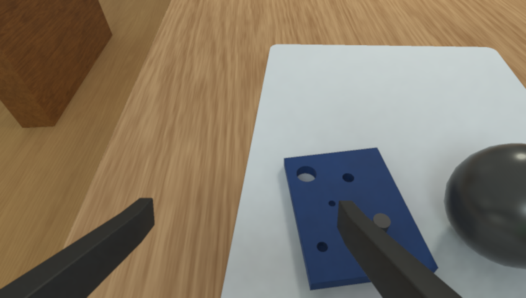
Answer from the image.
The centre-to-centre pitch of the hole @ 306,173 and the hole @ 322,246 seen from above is 2.2 inches.
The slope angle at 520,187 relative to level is 36 deg.
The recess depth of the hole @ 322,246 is 0.2 inches.
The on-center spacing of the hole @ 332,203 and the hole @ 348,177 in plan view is 1.0 inches.
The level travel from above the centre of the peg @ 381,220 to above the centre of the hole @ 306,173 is 2.4 inches.
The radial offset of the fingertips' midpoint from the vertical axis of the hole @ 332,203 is 2.4 inches.
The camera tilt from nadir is 44 deg.
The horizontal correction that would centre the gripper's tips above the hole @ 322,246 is 1.7 inches.
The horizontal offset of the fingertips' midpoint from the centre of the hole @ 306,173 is 2.6 inches.
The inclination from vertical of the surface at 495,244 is 1 deg.
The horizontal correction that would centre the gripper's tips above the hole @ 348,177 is 3.3 inches.
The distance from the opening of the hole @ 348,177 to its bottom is 0.3 inches.
